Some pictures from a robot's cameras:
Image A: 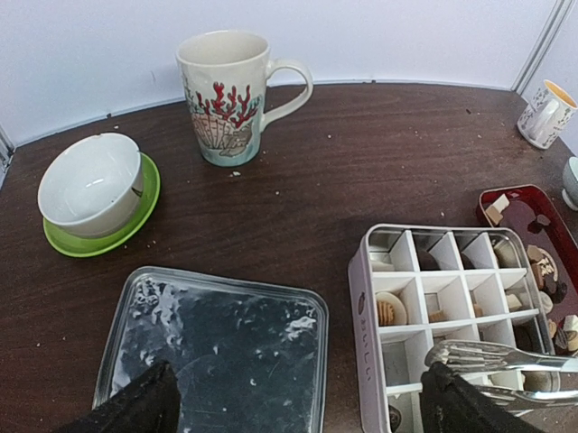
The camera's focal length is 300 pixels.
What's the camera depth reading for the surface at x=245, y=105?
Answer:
27.8 centimetres
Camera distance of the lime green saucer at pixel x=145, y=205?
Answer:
28.7 centimetres
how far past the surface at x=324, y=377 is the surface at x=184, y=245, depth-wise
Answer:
5.7 centimetres
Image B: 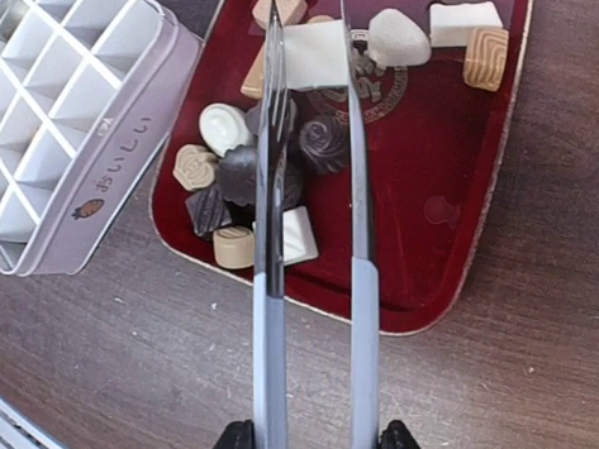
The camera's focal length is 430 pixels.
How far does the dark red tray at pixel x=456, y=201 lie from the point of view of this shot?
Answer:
20.0 centimetres
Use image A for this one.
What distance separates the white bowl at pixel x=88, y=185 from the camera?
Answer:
28.1 centimetres
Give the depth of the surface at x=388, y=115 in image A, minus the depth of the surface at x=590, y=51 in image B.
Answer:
26.0 centimetres
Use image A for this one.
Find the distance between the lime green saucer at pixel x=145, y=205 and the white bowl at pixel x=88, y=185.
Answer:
7.9 centimetres
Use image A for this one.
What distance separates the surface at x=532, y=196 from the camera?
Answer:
37.3 centimetres
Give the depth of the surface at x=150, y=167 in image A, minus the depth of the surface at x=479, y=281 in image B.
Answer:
11.9 centimetres
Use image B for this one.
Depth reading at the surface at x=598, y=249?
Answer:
18.0 centimetres
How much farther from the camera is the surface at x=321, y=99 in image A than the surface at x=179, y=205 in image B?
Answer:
21.6 centimetres
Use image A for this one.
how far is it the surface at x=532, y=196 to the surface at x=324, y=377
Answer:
40.8 centimetres
